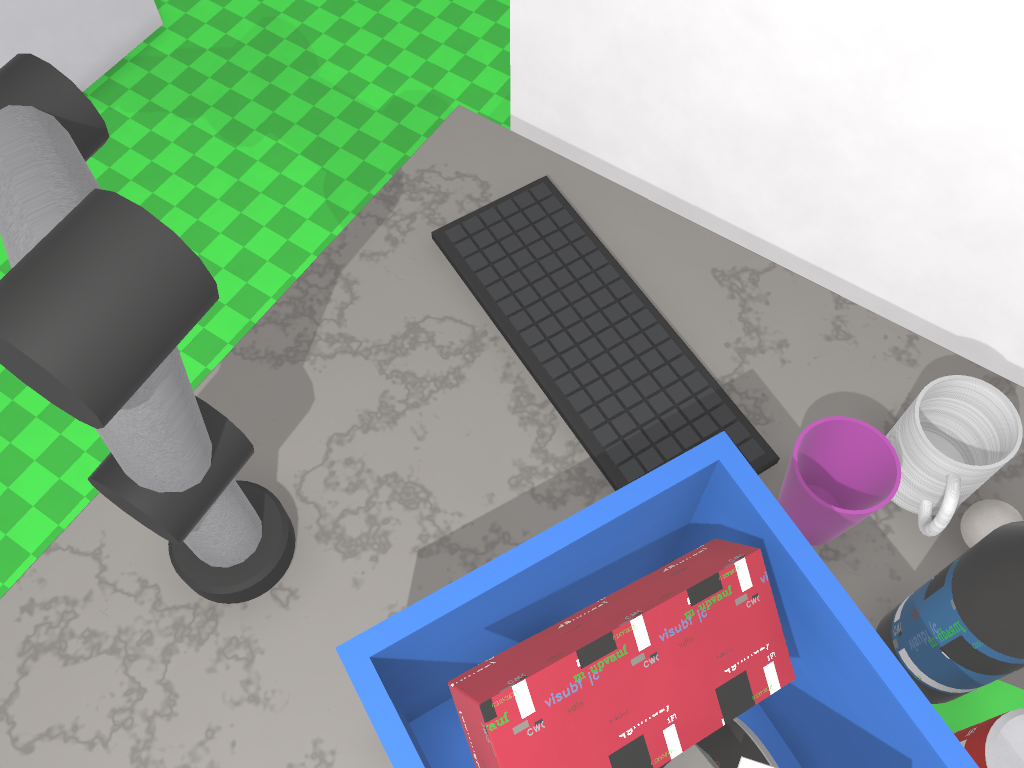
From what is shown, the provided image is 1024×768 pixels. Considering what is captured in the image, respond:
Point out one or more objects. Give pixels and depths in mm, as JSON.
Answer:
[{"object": "cup", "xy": [838, 477], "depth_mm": 777}, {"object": "keyboard", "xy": [591, 336], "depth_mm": 857}]

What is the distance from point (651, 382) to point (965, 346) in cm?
40.4

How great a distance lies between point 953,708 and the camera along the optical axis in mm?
719

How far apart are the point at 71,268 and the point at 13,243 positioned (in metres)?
0.08

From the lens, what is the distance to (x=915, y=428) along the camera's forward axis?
0.73 m

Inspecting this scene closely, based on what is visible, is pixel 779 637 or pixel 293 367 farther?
pixel 293 367

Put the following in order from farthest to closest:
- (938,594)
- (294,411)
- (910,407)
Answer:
(294,411)
(910,407)
(938,594)

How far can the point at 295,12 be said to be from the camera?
197.6 cm

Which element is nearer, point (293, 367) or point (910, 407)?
point (910, 407)

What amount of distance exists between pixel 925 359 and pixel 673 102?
360 mm

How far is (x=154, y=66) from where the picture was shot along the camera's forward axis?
1.91 meters

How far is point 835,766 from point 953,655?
106 mm

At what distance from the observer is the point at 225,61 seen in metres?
1.91

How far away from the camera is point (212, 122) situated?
6.019ft

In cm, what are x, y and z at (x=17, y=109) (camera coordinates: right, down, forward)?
(-29.1, -16.1, 56.7)

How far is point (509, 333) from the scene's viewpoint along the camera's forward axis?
2.820ft

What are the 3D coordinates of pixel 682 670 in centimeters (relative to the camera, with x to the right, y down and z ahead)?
(9.3, 15.6, 52.5)

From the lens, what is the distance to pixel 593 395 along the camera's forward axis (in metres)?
0.83
